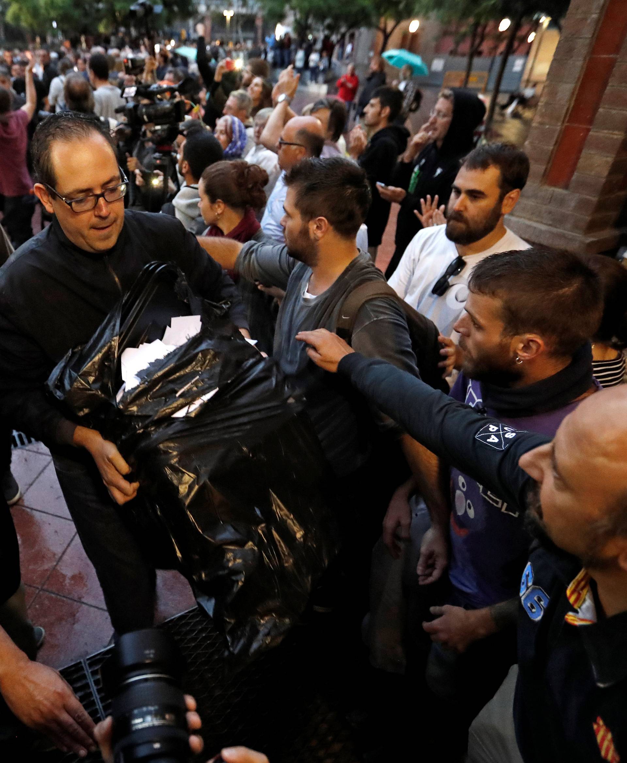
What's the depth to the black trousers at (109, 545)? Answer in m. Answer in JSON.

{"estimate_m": 1.67}

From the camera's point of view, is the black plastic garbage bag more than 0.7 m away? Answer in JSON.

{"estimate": true}

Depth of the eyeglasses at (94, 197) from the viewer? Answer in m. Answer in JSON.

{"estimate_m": 1.52}

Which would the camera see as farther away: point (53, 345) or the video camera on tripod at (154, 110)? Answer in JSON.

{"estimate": "video camera on tripod at (154, 110)"}

